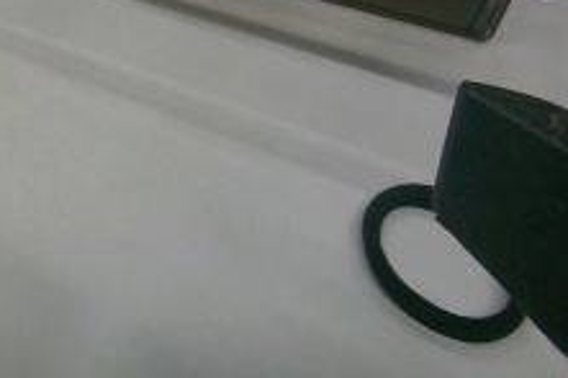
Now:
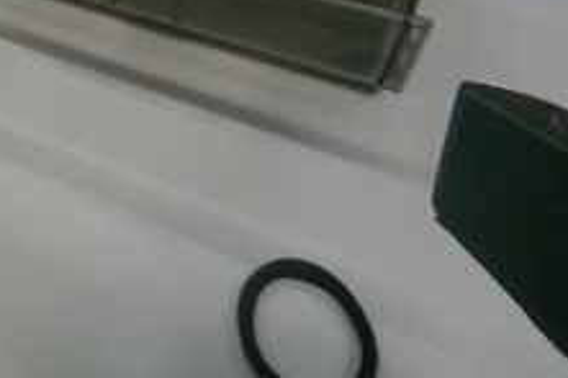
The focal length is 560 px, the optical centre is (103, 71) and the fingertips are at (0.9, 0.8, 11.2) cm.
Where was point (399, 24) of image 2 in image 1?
out of view
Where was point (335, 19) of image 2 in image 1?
out of view
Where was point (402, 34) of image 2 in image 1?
out of view
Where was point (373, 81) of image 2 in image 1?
out of view
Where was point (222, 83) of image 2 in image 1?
[316, 27]
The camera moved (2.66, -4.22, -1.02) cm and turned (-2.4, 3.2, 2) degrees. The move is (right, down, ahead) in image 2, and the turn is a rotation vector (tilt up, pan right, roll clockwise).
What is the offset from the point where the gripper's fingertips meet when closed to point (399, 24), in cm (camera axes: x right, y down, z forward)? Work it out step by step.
In image 1: out of view, so can't triangulate
Depth ≈ 16.6 cm
Right of the camera = (x − centre x) × depth / focal length = (399 − 103) × 16.6 / 560 = 8.8 cm
Down from the camera = (y − centre y) × depth / focal length = (24 − 71) × 16.6 / 560 = -1.4 cm
From the fingertips = (right, down, depth) − fingertips = (8.8, -1.4, 16.6) − (0.9, 0.8, 11.2) = (7.9, -2.2, 5.4) cm
Between the fingers? no
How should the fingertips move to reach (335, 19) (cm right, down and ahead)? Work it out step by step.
In image 1: out of view, so can't triangulate
Depth ≈ 17.5 cm
Right of the camera = (x − centre x) × depth / focal length = (335 − 103) × 17.5 / 560 = 7.2 cm
Down from the camera = (y − centre y) × depth / focal length = (19 − 71) × 17.5 / 560 = -1.6 cm
From the fingertips = (right, down, depth) − fingertips = (7.2, -1.6, 17.5) − (0.9, 0.8, 11.2) = (6.3, -2.4, 6.3) cm
Between the fingers? no
